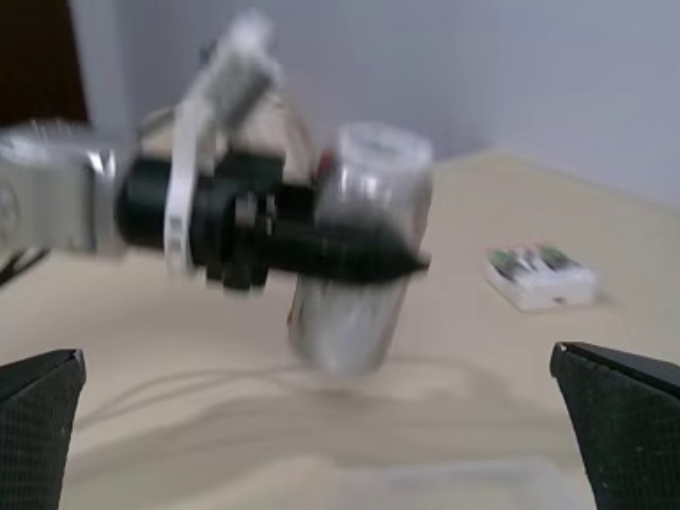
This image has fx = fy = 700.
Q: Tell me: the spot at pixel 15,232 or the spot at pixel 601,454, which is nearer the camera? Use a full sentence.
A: Between the spot at pixel 15,232 and the spot at pixel 601,454, the one closer to the camera is the spot at pixel 601,454.
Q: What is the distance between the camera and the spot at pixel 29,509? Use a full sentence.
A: The depth at the spot at pixel 29,509 is 7.3 cm.
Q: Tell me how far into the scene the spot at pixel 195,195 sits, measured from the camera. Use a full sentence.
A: Relative to the camera, the spot at pixel 195,195 sits at a depth of 30.1 cm.
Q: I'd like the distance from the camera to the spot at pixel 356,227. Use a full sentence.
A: The distance between the camera and the spot at pixel 356,227 comes out to 30.4 cm.
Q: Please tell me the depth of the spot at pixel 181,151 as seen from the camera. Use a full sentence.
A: From the viewpoint of this photo, the spot at pixel 181,151 is 30.3 cm away.
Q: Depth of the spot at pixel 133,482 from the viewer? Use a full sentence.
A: From the lens, the spot at pixel 133,482 is about 36.0 cm away.
